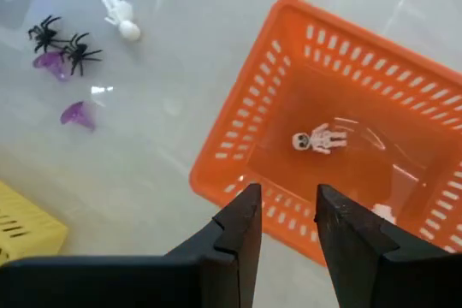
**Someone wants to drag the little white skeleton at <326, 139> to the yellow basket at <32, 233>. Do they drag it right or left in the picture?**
Left

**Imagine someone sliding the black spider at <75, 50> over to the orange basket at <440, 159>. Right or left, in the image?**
Right

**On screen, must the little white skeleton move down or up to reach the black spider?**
Up

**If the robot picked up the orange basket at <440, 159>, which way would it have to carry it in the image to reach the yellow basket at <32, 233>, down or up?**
Down

